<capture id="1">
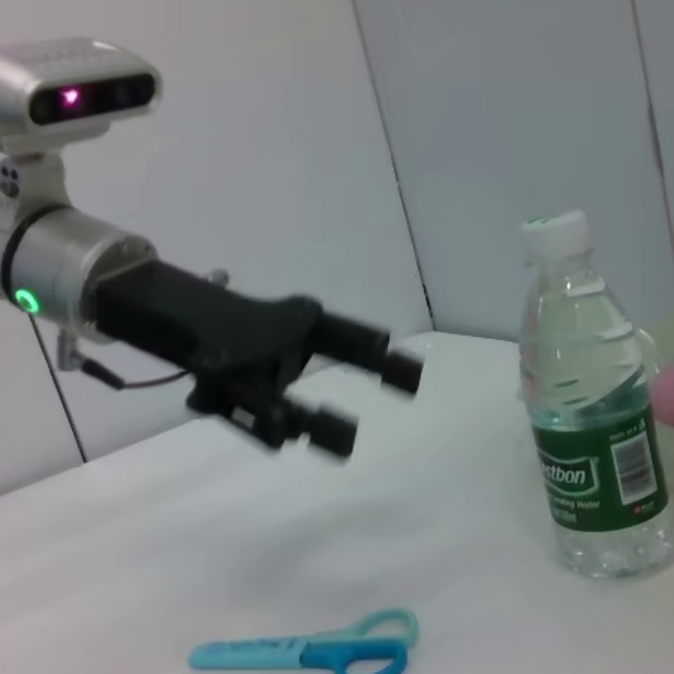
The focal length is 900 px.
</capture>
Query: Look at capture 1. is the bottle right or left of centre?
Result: right
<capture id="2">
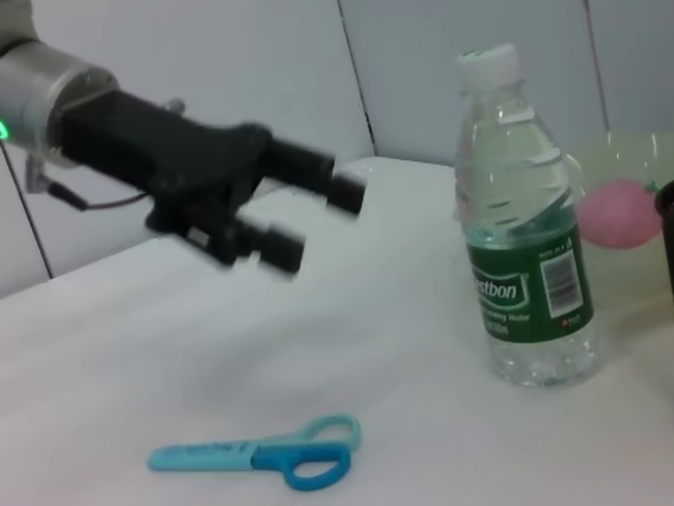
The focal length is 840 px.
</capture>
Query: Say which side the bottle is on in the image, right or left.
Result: right
